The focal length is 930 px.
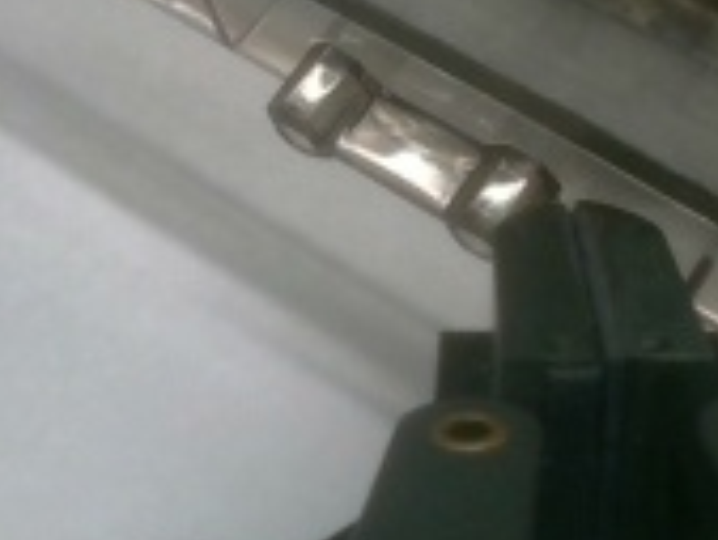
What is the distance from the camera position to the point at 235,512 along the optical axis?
0.144m

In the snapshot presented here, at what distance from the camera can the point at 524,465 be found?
66mm

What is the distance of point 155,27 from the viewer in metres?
0.179

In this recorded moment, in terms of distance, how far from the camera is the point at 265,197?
0.163m

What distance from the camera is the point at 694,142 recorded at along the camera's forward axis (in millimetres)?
157

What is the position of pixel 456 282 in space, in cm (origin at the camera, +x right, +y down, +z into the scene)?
(1.7, 0.2, 15.3)

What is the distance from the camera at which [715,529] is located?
0.211 ft

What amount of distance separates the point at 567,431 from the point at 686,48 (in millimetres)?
114

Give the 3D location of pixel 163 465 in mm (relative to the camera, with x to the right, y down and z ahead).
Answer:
(-29, 30, 148)

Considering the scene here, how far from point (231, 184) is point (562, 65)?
6.3 cm

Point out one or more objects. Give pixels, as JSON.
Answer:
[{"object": "clear latch", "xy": [409, 142]}]

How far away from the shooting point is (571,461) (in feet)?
0.248

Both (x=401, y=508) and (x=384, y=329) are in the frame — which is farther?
(x=384, y=329)

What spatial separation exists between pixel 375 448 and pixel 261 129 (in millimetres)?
61

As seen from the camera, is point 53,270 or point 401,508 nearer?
point 401,508

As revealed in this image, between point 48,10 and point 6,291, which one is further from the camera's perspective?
point 48,10

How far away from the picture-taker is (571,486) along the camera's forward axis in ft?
0.250

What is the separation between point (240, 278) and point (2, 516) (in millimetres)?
49
